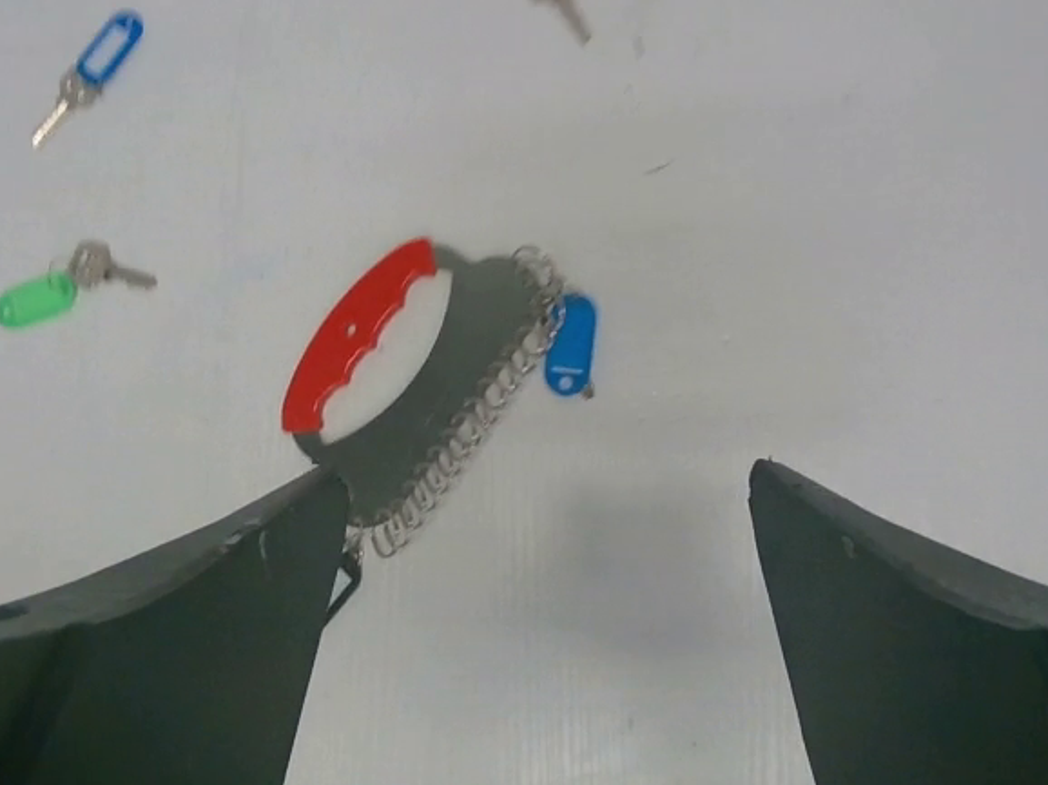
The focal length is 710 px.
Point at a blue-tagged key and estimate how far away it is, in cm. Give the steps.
Location: (118, 38)
Endpoints: (33, 145), (136, 16)
Apparent span = sqrt((136 - 33)^2 + (145 - 16)^2) = 165 px
Physical span ≈ 9.4 cm
Depth = focal length * physical span / apparent span = 710 * 9.4 / 165 = 40.4 cm
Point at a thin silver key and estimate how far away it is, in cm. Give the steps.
Location: (77, 93)
Endpoints: (33, 134), (85, 81)
Apparent span = sqrt((85 - 33)^2 + (134 - 81)^2) = 74 px
Physical span ≈ 4.2 cm
Depth = focal length * physical span / apparent span = 710 * 4.2 / 74 = 40.3 cm
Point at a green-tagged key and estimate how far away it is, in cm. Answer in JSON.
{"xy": [40, 298], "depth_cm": 37.4}
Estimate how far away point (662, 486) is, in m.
0.319
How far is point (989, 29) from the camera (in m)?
0.331
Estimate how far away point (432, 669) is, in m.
0.320
